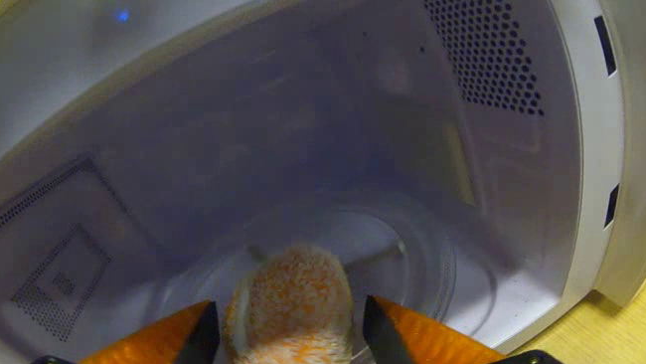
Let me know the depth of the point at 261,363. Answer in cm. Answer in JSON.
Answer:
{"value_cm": 10.3}
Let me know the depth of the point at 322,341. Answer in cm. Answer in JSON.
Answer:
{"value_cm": 10.8}
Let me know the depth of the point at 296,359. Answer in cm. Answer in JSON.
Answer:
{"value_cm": 10.2}
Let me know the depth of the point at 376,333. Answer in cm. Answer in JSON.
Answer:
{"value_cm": 12.0}
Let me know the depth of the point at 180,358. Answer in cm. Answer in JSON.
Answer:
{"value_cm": 8.0}
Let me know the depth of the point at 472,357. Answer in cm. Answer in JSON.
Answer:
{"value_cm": 7.8}
